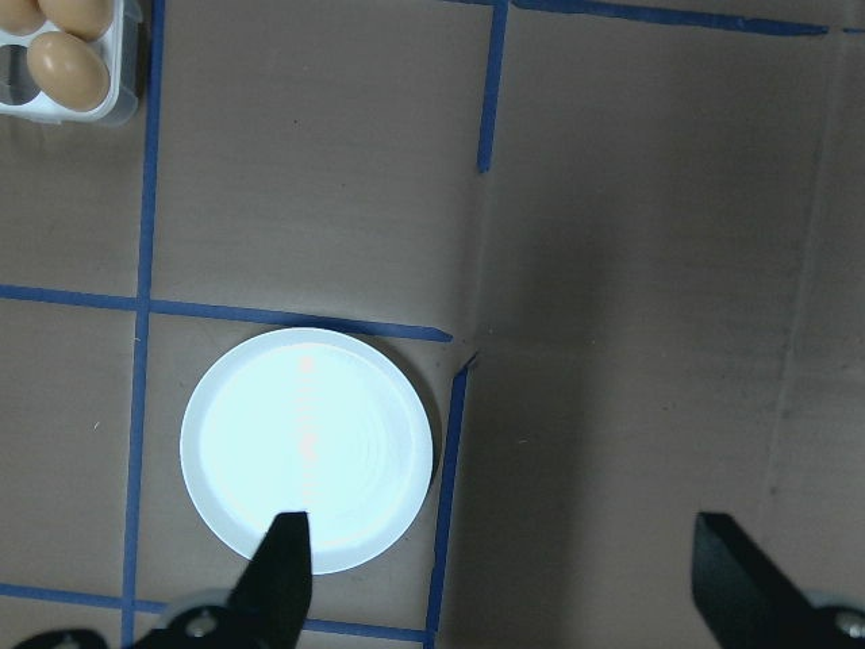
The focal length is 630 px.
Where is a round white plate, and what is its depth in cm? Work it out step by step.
Location: (304, 422)
Opposite edges: (184, 420), (429, 477)
Size in pixels = √((429 - 184)² + (477 - 420)²) = 252 px
Physical size ≈ 18.1 cm
Distance from the camera = focal length × physical size / size in pixels = 630 × 18.1 / 252 = 45.2 cm
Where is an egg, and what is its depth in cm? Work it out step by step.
Location: (64, 66)
Opposite edges: (45, 92), (90, 48)
Size in pixels = √((90 - 45)² + (92 - 48)²) = 63 px
Physical size ≈ 4.0 cm
Distance from the camera = focal length × physical size / size in pixels = 630 × 4.0 / 63 = 40.0 cm
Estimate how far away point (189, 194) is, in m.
0.449
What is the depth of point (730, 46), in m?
0.430
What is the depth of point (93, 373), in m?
0.465
